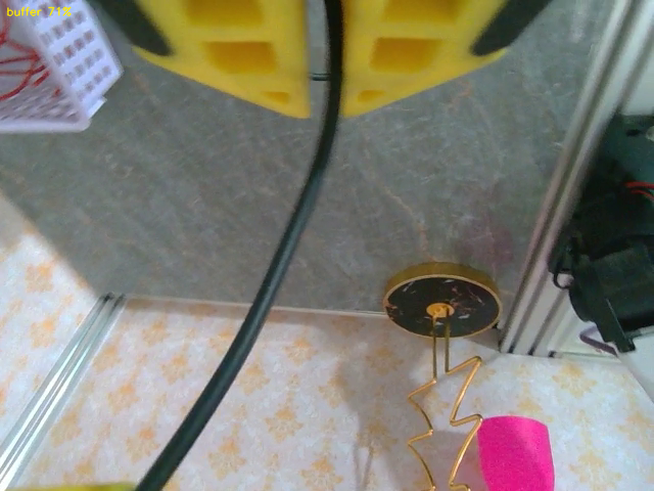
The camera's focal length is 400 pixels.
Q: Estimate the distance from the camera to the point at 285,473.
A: approx. 559 mm
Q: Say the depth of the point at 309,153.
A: approx. 414 mm
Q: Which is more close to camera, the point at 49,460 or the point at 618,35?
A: the point at 618,35
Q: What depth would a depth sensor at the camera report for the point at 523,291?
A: approx. 517 mm
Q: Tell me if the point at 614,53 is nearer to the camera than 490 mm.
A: yes
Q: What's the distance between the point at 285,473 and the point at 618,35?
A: approx. 606 mm
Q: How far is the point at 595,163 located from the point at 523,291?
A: approx. 207 mm
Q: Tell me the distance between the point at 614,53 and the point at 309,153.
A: approx. 266 mm
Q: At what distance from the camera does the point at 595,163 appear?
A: approx. 359 mm
